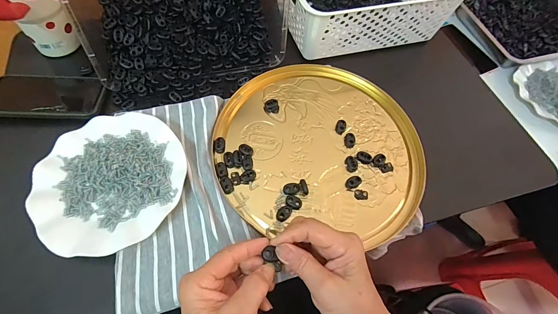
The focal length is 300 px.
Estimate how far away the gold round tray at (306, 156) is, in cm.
43.8
